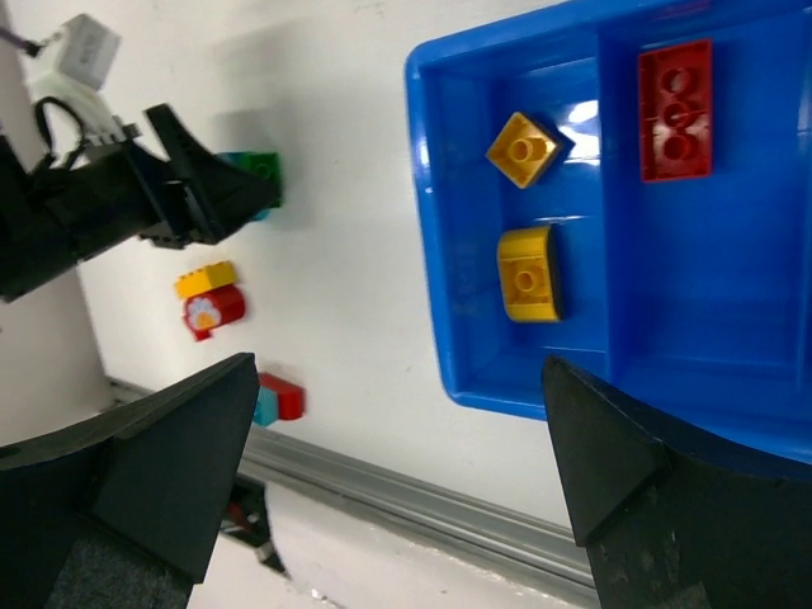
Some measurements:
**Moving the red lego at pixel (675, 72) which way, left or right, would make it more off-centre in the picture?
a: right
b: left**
a

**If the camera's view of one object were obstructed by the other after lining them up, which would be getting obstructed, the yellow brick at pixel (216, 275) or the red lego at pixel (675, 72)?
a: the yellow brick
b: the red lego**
a

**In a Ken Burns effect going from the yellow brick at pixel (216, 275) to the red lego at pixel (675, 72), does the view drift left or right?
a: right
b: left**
a

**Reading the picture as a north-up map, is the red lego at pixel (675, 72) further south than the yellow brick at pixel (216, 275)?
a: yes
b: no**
b

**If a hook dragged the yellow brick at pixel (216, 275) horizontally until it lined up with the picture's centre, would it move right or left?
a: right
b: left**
a

